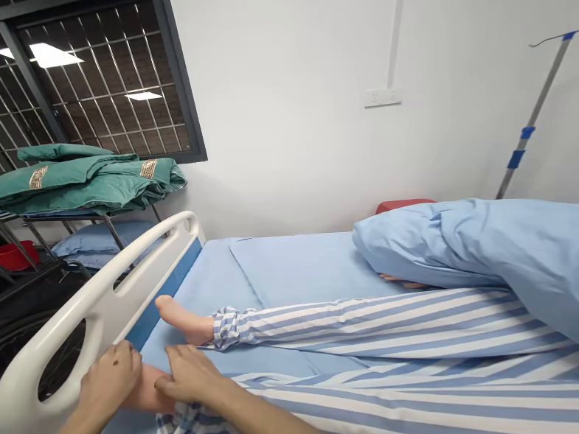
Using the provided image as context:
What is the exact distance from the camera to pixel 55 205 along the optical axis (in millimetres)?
914

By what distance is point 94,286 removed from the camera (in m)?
0.368

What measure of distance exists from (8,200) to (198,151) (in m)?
1.061

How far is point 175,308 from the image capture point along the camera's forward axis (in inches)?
19.56

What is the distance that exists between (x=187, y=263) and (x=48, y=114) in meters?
1.464

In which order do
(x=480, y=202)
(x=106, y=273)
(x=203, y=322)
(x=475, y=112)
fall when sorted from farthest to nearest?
(x=475, y=112) > (x=480, y=202) > (x=203, y=322) > (x=106, y=273)

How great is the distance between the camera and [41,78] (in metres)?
1.005

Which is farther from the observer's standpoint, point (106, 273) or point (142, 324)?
point (142, 324)

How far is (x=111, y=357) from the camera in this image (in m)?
0.303

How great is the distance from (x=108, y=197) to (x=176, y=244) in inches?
16.70

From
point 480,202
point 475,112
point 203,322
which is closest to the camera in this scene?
point 203,322

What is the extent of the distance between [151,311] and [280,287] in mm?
383

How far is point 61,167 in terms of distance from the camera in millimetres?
870

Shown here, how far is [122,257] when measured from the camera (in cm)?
45.6

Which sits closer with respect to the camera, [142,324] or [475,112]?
[142,324]

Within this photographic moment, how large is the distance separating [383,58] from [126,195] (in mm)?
1421

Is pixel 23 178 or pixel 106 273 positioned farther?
pixel 23 178

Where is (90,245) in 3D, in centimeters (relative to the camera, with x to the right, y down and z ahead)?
(-120.6, 23.2, 116.3)

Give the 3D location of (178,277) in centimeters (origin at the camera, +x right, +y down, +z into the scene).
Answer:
(-39.1, 28.4, 74.5)

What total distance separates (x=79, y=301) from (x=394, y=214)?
83.8 centimetres

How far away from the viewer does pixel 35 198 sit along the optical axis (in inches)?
34.96

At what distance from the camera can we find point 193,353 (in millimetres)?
382

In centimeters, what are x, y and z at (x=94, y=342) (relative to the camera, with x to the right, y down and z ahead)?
(-37.0, 32.2, 36.7)
